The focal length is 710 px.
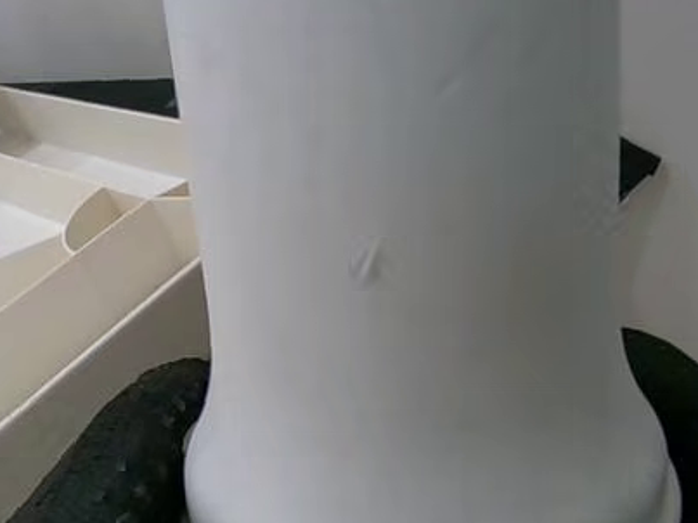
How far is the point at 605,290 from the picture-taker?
0.197ft

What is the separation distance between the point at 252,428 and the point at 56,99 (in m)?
0.345

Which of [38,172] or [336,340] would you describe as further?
[38,172]

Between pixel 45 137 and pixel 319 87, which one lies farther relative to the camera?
pixel 45 137

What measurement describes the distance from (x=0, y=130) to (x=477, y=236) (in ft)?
1.412

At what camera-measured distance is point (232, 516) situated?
60mm

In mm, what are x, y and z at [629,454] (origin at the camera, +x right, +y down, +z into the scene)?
(24, 17, 59)

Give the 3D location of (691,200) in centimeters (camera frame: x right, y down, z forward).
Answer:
(19.9, -3.5, 40.9)

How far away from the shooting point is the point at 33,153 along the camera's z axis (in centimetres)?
39.8

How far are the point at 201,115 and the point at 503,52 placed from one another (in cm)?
2.5

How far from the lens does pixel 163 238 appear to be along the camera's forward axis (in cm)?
25.9

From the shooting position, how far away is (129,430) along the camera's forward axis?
69 millimetres

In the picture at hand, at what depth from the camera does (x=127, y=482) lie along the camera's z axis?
63 mm

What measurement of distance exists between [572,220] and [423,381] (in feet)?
0.059

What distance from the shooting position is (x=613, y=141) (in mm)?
61

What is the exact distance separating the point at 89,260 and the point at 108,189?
0.058m

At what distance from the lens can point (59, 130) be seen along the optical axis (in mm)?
377

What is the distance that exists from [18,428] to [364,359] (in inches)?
5.97

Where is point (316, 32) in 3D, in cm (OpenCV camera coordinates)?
(-0.3, -1.8, 5.7)

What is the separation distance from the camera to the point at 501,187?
5.6 cm

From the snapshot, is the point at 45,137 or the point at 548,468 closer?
the point at 548,468
